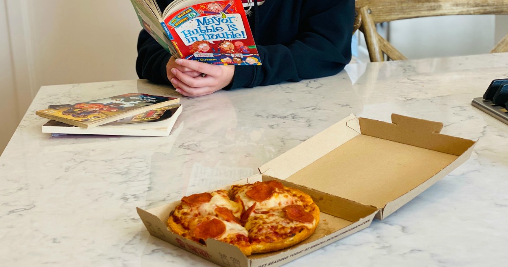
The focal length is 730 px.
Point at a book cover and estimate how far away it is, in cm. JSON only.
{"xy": [106, 109], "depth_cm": 103.1}
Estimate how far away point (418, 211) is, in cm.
73.4
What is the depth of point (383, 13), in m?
1.505
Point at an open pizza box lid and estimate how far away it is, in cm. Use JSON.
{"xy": [373, 161], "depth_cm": 83.7}
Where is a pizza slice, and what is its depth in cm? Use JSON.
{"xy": [275, 215], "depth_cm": 68.9}
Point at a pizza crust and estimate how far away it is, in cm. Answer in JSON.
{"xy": [274, 219], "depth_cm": 68.1}
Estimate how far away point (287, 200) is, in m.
0.708
